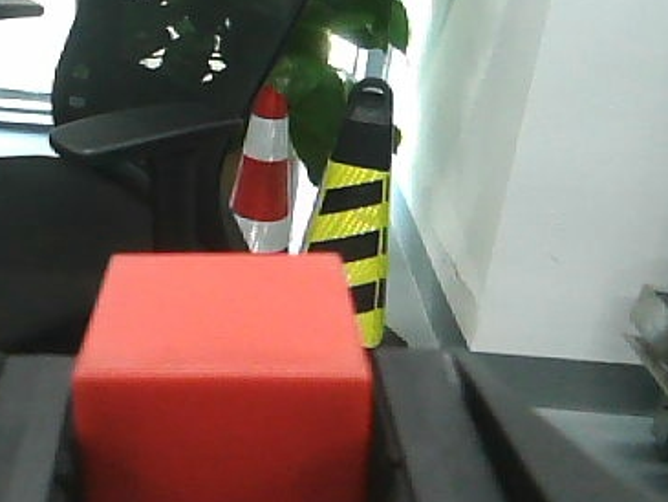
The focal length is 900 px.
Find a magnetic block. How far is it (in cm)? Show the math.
Position in the image: (224, 383)
Edge pixels: (77, 433), (368, 433)
Size in pixels = 368 - 77 = 291 px
True size ≈ 3.1 cm
Distance from the camera = focal length · true size / size in pixels = 900 · 3.1 / 291 = 9.6 cm
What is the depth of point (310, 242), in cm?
171.7
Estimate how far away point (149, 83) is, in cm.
147.3
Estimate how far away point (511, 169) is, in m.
1.544
